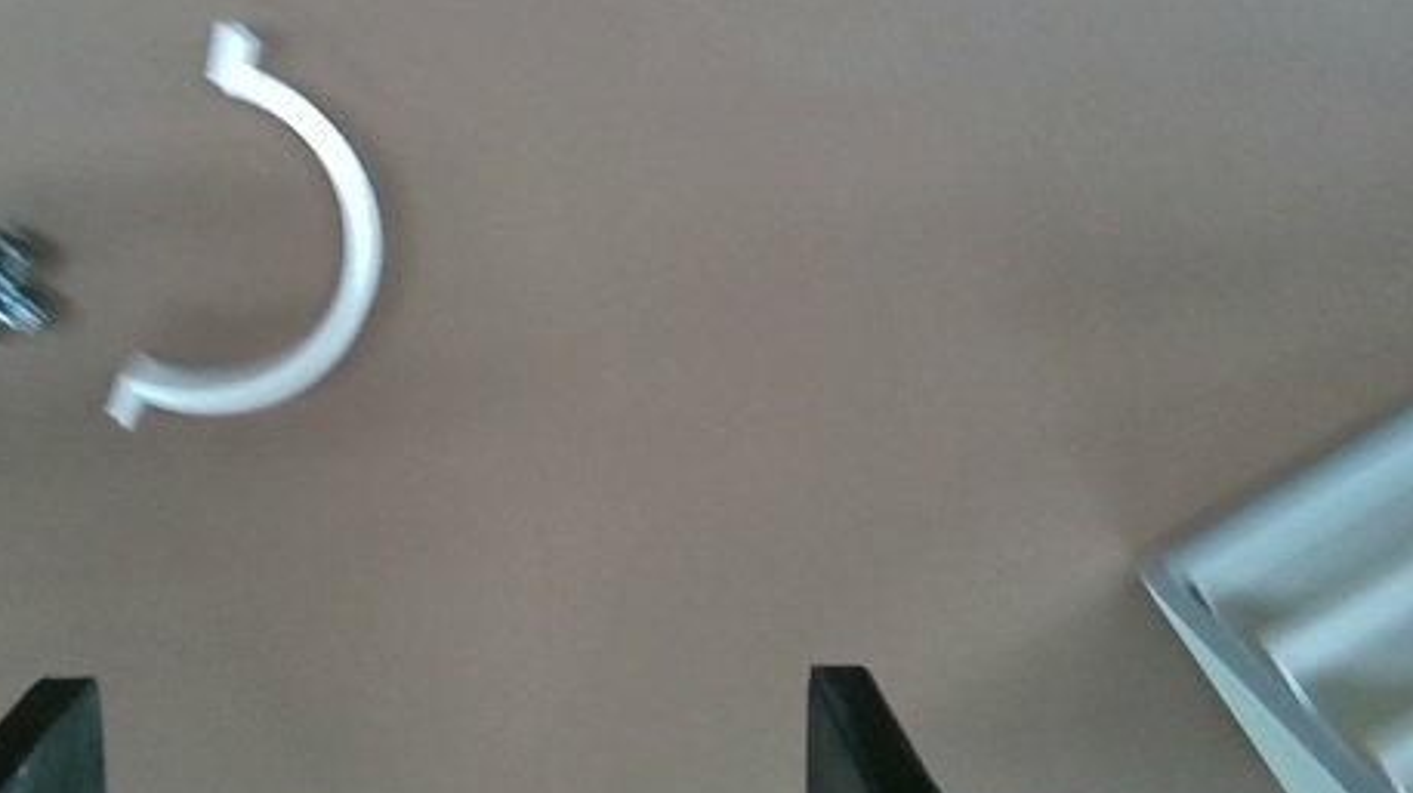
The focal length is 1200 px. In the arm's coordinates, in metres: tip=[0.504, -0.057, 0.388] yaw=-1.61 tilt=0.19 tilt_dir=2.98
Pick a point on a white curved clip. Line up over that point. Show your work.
White curved clip: pixel (146, 387)
Where the gripper would land: (534, 142)
Offset right in the picture ≈ -0.183 m
Offset up in the picture ≈ -0.108 m
Picture right, in the arm's axes = (cos(yaw), sin(yaw)) = (cos(-1.61), sin(-1.61)) = (-0.039, -0.999)
Picture up, in the arm's axes = (-sin(yaw), cos(yaw)) = (0.999, -0.039)
Move = offset right * picture right + offset up * picture up = -0.183 * (-0.039, -0.999) + (-0.108) * (0.999, -0.039) = (-0.101, 0.187) m
Target = tip + move = (0.504, -0.057) + (-0.101, 0.187) = (0.403, 0.130) m
Distance to move = sqrt((-0.101)^2 + 0.187^2) = 0.213 m
Lined up already (within 0.02 m)? 0.213 >= 0.02, so no
